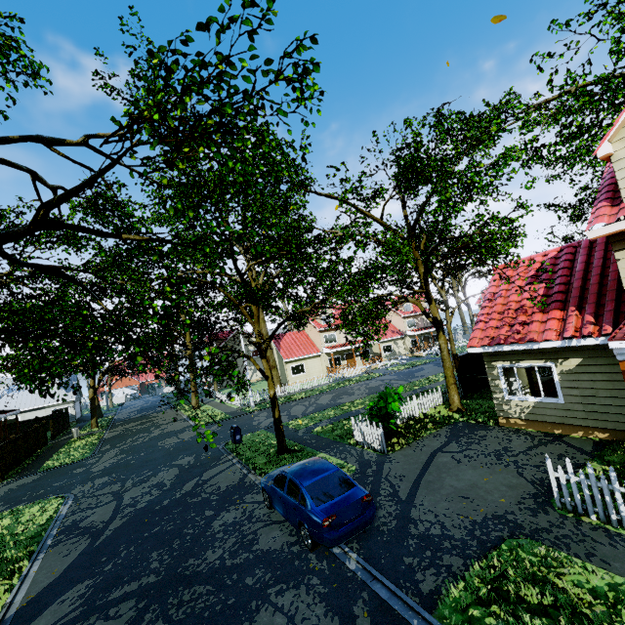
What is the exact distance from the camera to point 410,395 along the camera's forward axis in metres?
21.3

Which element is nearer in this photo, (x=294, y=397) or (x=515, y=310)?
(x=515, y=310)

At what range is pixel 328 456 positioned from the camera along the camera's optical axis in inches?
518

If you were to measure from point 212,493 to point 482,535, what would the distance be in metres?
9.27

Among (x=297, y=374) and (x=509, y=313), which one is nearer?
(x=509, y=313)

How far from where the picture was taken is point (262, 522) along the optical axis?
30.1 feet

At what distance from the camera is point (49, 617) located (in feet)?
22.8

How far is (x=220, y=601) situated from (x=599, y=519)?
818cm

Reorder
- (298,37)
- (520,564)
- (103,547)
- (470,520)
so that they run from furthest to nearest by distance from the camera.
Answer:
(103,547), (470,520), (520,564), (298,37)

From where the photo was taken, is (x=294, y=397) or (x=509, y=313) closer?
(x=509, y=313)

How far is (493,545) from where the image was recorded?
6488 millimetres

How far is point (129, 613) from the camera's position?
661cm

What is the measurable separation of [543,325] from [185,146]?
12200mm

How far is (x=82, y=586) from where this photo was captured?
7809 mm

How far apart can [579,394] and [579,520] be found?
5.04m

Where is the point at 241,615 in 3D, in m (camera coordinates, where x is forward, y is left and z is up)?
(6.03, 1.37, -5.85)

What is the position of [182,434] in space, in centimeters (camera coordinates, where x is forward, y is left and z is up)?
(2342, 977, -911)

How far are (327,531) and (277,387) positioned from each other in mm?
26137

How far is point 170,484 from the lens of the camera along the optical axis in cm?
1355

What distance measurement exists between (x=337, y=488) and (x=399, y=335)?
136ft

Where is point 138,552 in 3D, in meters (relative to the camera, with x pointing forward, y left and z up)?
(8.85, 4.94, -6.79)

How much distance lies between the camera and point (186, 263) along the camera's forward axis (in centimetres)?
664

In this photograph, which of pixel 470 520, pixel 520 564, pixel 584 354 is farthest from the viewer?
pixel 584 354
